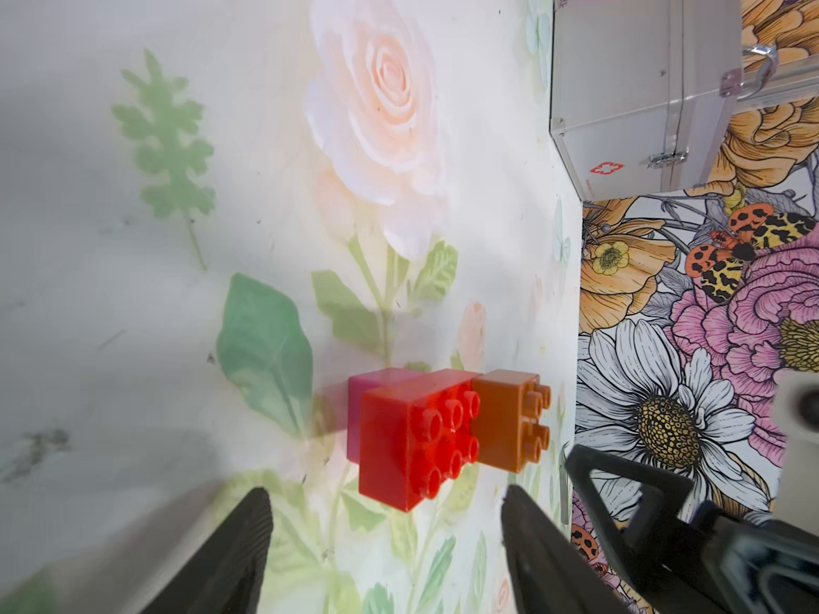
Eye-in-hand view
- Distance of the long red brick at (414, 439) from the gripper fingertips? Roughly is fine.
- 2 cm
